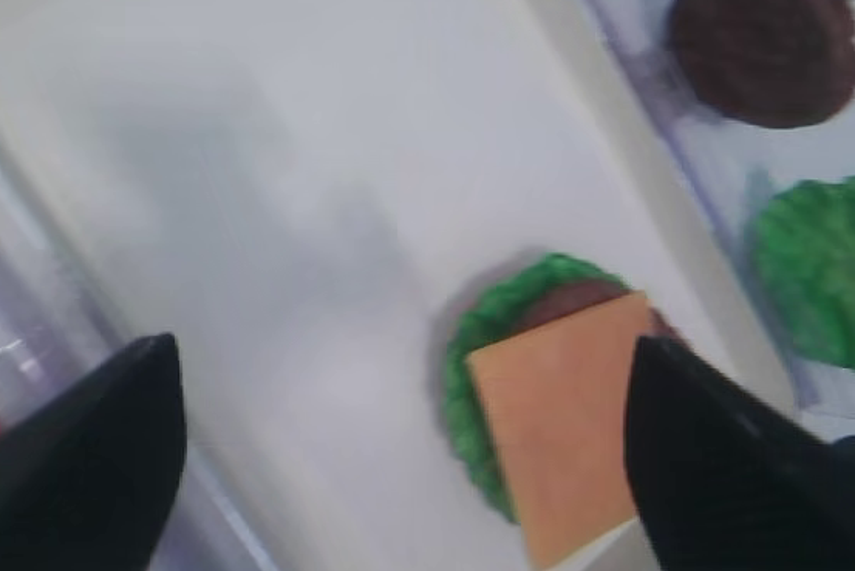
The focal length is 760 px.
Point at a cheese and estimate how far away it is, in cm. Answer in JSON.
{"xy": [549, 382], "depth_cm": 28.7}
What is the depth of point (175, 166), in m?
0.296
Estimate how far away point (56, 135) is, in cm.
28.2
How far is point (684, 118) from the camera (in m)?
0.388
